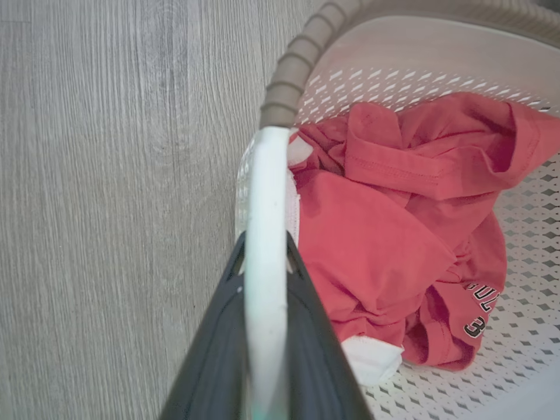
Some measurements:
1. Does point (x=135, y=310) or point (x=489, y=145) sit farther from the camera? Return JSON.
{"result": "point (x=135, y=310)"}
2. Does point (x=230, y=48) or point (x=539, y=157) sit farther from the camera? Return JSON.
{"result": "point (x=230, y=48)"}
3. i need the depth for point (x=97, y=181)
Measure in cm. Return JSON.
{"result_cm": 22.1}
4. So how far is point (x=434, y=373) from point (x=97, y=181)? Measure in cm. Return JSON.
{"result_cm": 30.6}
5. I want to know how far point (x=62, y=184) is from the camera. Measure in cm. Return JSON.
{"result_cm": 21.3}
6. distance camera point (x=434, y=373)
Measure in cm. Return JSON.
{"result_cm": 22.3}
